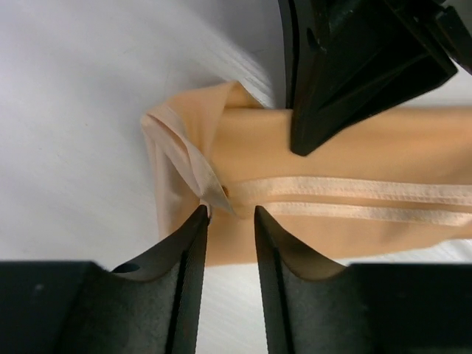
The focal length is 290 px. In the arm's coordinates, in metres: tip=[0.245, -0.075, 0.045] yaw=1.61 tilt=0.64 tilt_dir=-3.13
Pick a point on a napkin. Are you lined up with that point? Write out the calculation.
Napkin: at (369, 166)
Going straight down, the gripper lands at: (230, 207)
Offset right in the picture ~ 0.083 m
Offset up in the picture ~ 0.020 m
Picture right, in the arm's axes = (cos(yaw), sin(yaw)) = (cos(1.61), sin(1.61)) = (-0.039, 0.999)
Picture up, in the arm's axes = (-sin(yaw), cos(yaw)) = (-0.999, -0.039)
Move = offset right * picture right + offset up * picture up = 0.083 * (-0.039, 0.999) + 0.020 * (-0.999, -0.039) = (-0.023, 0.082) m
Goal = tip + move = (0.245, -0.075) + (-0.023, 0.082) = (0.222, 0.007) m
Length of the move = sqrt((-0.023)**2 + 0.082**2) = 0.085 m
Lined up (within 0.02 m)? 0.085 >= 0.02, so no
